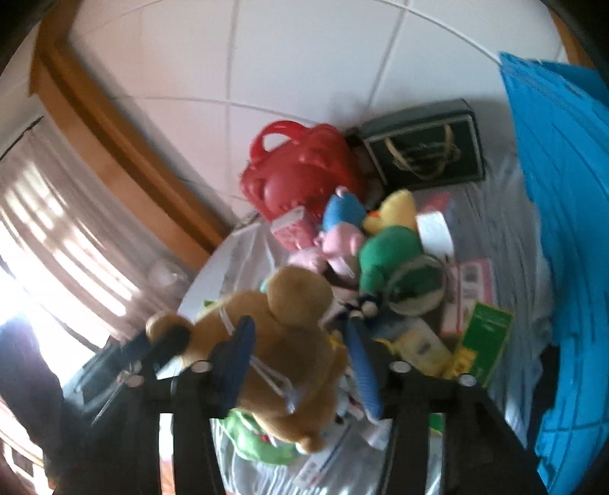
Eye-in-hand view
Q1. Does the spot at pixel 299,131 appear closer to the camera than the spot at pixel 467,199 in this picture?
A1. No

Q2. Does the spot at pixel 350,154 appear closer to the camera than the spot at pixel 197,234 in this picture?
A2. Yes

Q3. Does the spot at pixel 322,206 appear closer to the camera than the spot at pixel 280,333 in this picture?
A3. No

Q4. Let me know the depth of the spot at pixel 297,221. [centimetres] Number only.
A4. 50.8

